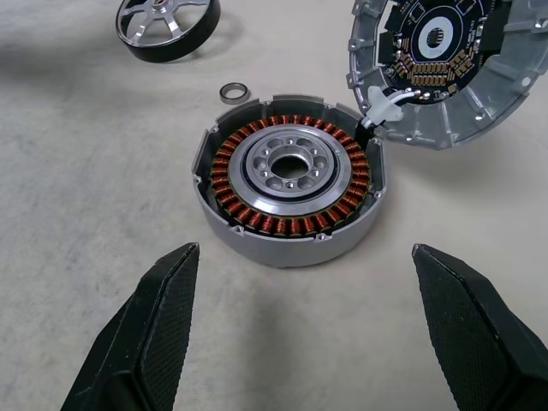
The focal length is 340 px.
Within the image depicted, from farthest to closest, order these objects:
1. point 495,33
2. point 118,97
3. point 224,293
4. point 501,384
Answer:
point 118,97, point 224,293, point 495,33, point 501,384

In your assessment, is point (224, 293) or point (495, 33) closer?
point (495, 33)

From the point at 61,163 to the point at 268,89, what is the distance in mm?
133

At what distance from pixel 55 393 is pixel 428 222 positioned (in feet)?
0.551

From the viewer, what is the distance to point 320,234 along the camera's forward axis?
128mm

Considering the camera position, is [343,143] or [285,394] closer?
[285,394]

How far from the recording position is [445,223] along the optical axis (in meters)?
0.157

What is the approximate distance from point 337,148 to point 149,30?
0.657ft

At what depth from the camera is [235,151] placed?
0.159 meters

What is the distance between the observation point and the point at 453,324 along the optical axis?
0.078 metres

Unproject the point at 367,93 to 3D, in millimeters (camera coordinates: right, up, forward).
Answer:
(45, 51, 156)

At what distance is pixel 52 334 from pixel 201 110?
143 millimetres

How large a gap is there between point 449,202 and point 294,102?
0.303ft

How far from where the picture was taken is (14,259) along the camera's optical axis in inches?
6.04

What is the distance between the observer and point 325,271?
0.476ft

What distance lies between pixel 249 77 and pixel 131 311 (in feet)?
0.648

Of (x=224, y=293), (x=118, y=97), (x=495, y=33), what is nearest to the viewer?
(x=495, y=33)

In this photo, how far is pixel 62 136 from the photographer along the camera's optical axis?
201 mm

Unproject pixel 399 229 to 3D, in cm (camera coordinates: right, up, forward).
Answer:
(6.0, -1.2, 15.7)

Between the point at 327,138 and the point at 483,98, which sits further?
the point at 327,138

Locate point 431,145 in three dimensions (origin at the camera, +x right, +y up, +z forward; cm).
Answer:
(6.3, 2.3, 13.2)

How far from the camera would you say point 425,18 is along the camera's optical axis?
13.0cm

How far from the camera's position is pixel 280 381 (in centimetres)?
12.0
